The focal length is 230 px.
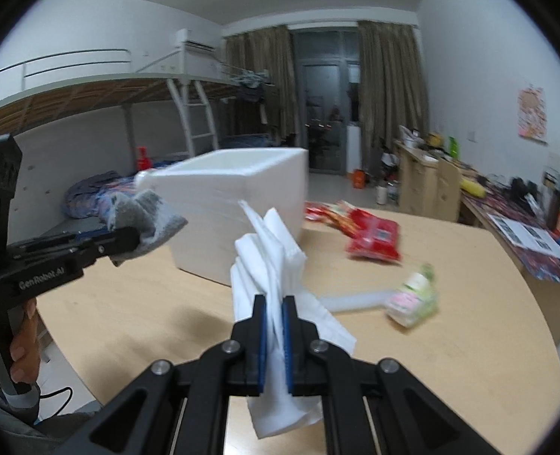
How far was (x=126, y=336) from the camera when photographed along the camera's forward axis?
0.707 ft

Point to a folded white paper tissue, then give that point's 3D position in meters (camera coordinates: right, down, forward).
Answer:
(273, 272), at (-0.003, 0.022, 0.113)

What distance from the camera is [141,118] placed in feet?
7.25

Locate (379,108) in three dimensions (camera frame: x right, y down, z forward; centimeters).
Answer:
(150.1, -181.5, 290.0)

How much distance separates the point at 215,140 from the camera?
2065 mm

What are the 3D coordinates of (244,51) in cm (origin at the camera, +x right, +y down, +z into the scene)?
(-59.9, -314.1, 314.5)

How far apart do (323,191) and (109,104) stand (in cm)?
285.1

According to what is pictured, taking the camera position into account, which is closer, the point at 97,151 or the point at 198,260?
the point at 198,260

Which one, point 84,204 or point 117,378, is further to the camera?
point 84,204

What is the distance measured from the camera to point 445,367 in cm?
16.2

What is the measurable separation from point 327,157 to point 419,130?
1634 mm

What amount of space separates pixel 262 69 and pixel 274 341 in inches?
162.79

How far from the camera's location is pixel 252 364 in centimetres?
6.9

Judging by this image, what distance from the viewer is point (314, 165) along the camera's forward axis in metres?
3.88

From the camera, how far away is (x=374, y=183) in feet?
10.41

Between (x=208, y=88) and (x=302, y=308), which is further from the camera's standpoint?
(x=208, y=88)

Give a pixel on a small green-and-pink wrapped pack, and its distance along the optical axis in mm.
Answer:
[414,294], 230 mm

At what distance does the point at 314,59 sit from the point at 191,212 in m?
4.00

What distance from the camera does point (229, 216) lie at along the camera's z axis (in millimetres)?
242

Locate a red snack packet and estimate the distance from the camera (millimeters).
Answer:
[374, 236], 347 millimeters
